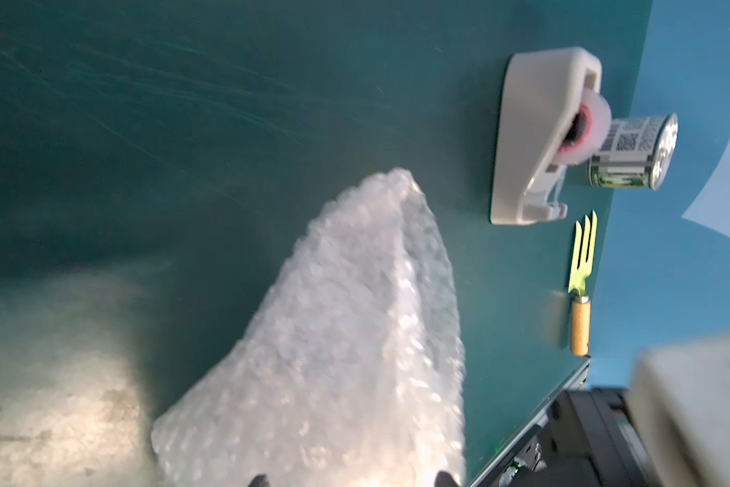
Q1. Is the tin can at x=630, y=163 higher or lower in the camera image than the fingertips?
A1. The tin can at x=630, y=163 is higher in the camera image.

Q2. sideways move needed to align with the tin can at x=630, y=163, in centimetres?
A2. Just about 30.5cm to the right.

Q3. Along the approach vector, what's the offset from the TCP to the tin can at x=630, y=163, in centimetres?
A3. The tin can at x=630, y=163: 32.8cm.

